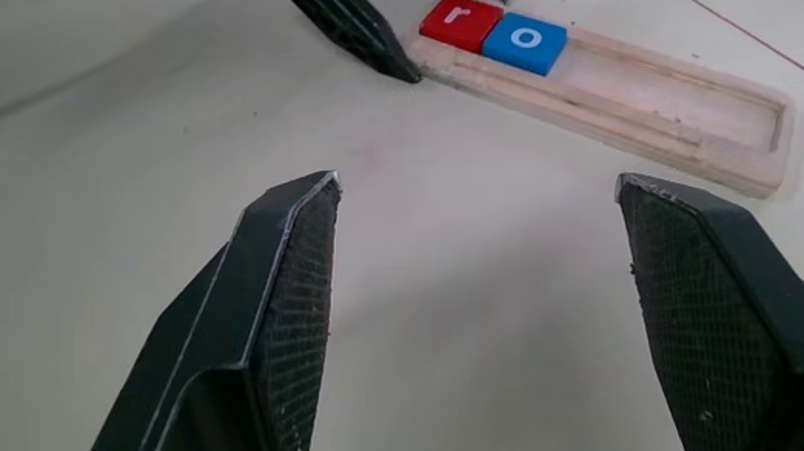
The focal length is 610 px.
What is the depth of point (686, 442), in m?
0.078
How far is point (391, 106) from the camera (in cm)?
26.3
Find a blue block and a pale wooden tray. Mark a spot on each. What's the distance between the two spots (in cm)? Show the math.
Blue block: at (527, 43), depth ≈ 27.9 cm
Pale wooden tray: at (698, 120), depth ≈ 25.4 cm
Difference across the image ≈ 7.7 cm
Depth difference = 27.9 - 25.4 = 2.5 cm
Distance = sqrt(difference across the image^2 + depth difference^2) = sqrt(7.7^2 + 2.5^2) = 8.1 cm
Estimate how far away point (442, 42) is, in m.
0.288
